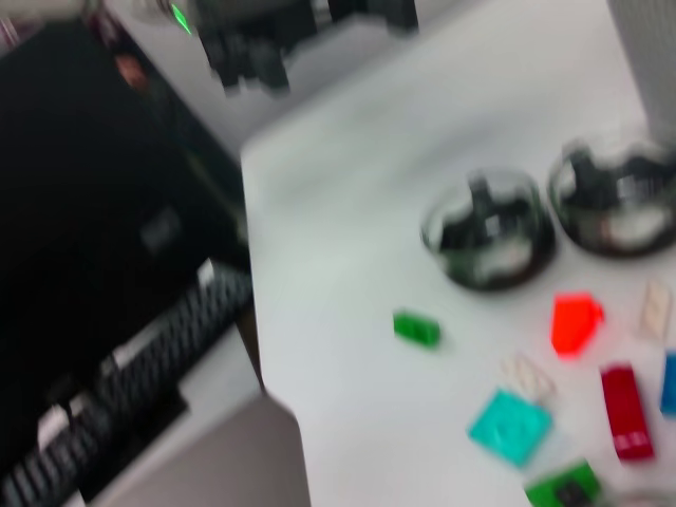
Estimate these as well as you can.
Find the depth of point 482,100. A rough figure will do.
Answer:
57cm
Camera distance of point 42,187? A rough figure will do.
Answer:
70cm
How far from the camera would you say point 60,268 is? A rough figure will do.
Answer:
75cm
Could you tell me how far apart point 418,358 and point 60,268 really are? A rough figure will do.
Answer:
51cm
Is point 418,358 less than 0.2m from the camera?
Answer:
No
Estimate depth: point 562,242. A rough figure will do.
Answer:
41cm
